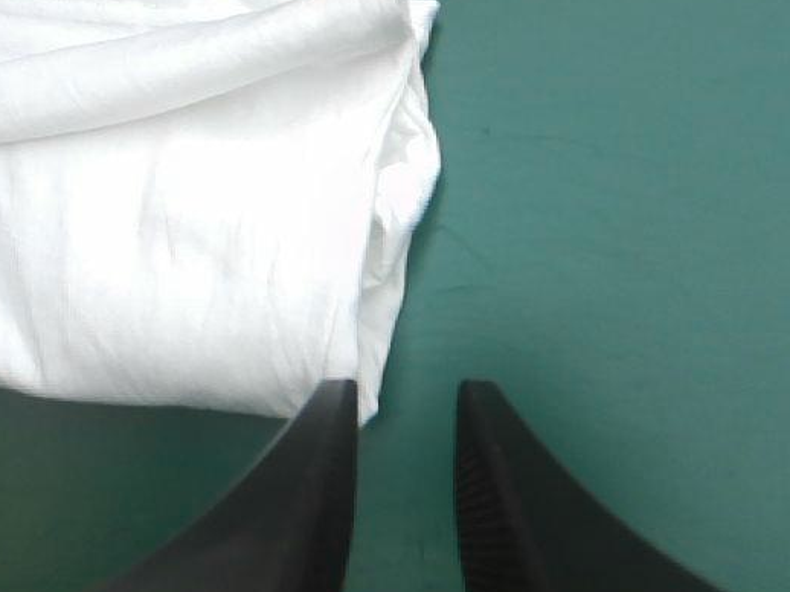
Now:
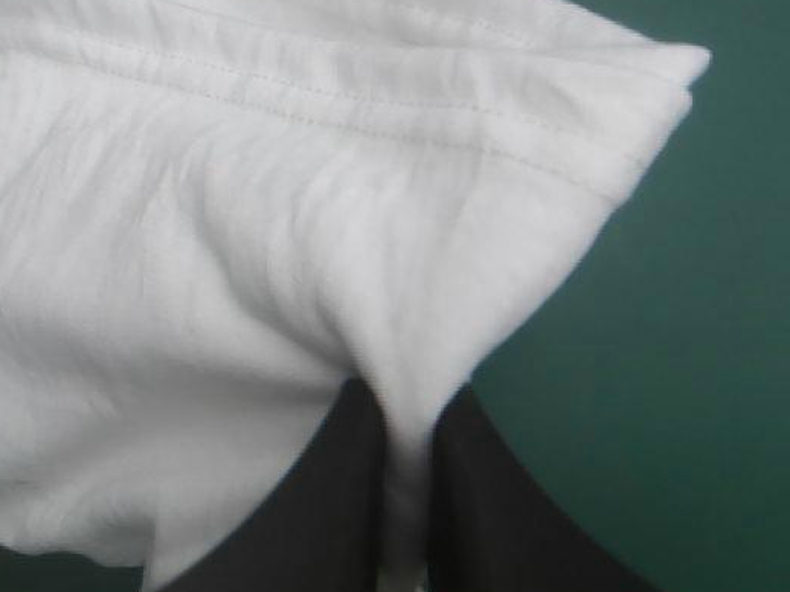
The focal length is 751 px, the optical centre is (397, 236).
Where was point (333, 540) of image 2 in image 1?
on the gripper
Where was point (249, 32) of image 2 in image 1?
out of view
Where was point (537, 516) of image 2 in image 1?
on the gripper
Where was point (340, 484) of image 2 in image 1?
on the gripper
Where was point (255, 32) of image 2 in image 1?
out of view
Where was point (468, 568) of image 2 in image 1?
on the gripper
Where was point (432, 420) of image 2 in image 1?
on the gripper
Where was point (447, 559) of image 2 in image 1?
on the gripper
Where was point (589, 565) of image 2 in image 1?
on the gripper
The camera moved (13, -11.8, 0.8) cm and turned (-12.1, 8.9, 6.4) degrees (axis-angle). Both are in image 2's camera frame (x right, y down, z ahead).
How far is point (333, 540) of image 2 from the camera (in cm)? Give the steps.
In image 1: it moves with the camera, so can't triangulate
Depth ≈ 7.5 cm
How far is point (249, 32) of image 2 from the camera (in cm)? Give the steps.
In image 1: out of view, so can't triangulate
Depth ≈ 17.2 cm
